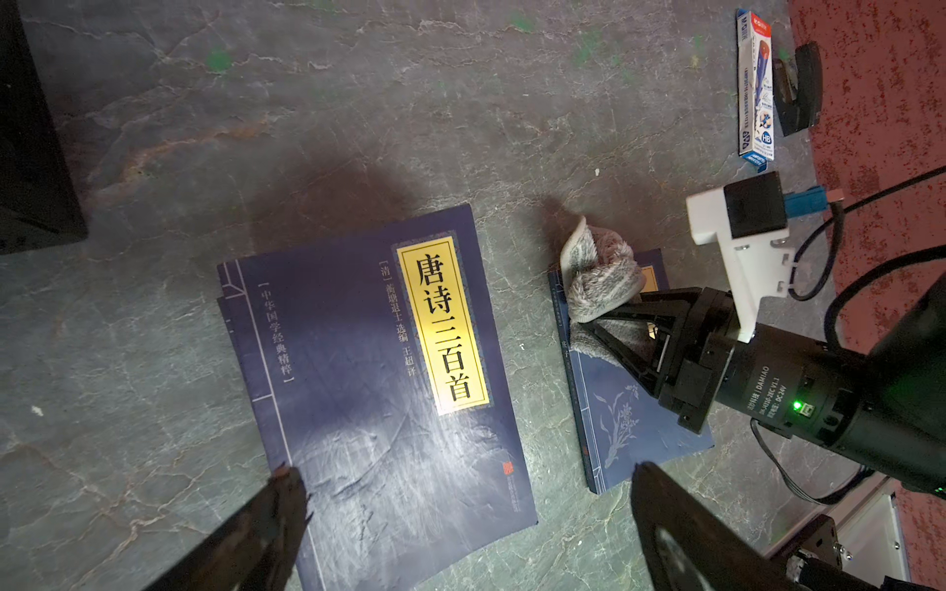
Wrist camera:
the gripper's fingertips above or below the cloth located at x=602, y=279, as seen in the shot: below
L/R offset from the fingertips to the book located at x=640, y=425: 6.2 inches to the right
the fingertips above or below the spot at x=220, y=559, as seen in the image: above
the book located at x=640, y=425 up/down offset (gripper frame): 6.0 inches down
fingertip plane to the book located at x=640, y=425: 6.3 inches
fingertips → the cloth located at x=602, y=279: 7.5 inches
